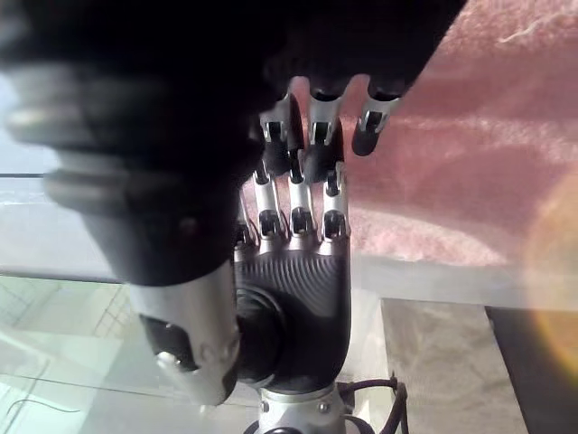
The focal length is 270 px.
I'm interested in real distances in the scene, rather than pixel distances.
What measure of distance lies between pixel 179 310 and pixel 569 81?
0.838ft

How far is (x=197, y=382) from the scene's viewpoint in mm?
98

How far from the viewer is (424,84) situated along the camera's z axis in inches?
7.19

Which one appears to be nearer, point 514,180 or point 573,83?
point 573,83

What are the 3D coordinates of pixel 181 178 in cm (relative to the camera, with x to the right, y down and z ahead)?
(-1.8, -0.9, 4.8)

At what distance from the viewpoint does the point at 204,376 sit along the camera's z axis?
0.096 metres

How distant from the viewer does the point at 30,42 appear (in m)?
0.040

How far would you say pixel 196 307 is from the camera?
0.209 feet

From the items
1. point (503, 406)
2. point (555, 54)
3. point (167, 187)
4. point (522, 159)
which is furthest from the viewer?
point (503, 406)

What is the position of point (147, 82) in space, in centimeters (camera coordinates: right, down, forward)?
(-2.0, -2.2, 4.1)

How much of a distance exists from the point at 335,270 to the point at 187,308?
0.110 meters

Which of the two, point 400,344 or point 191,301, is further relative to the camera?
point 400,344

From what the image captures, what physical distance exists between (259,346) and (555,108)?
0.246 metres

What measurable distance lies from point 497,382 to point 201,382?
0.434 m

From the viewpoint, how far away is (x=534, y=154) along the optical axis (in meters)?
0.201

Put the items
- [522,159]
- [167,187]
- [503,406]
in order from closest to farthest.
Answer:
[167,187]
[522,159]
[503,406]

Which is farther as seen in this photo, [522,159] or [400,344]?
[400,344]

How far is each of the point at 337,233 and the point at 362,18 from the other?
0.405ft

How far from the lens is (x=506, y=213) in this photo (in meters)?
0.238

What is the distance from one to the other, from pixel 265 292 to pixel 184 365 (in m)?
0.075

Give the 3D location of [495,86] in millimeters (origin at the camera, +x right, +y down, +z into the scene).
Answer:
(139, -93, 177)

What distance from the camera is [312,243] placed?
0.168 meters

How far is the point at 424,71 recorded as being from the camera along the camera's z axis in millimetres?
177
